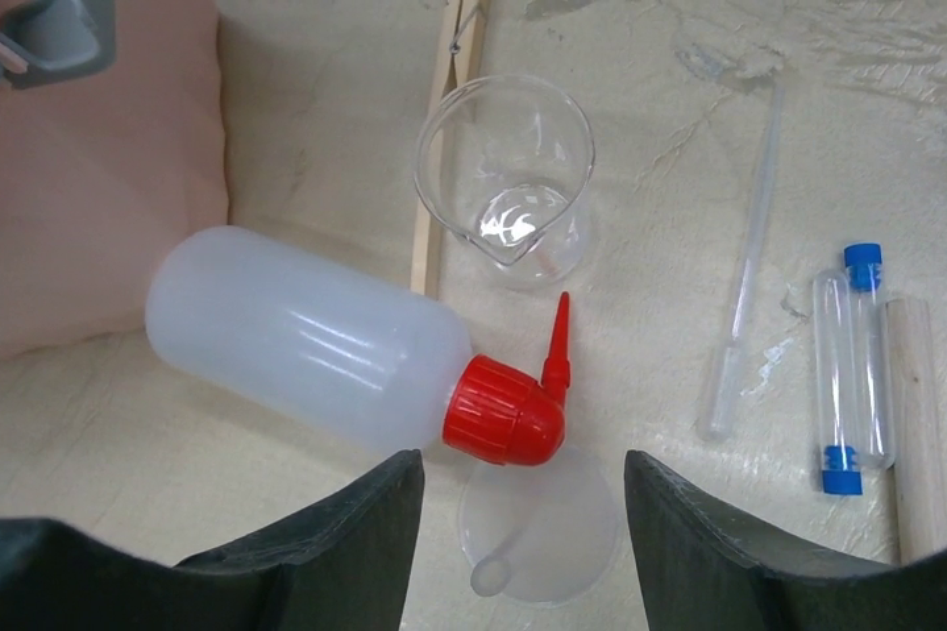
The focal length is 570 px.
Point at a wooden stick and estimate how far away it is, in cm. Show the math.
Location: (917, 470)
Edges: (896, 431), (938, 428)
Apparent size = √((938 − 896)² + (431 − 428)²) = 42 px
Actual size ≈ 1.4 cm
Distance from the camera = focal length × actual size / apparent size = 570 × 1.4 / 42 = 19.0 cm
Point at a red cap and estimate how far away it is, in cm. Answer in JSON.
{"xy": [502, 424], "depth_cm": 19.0}
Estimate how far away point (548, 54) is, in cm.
26.2
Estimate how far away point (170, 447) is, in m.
0.244
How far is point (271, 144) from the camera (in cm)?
26.9
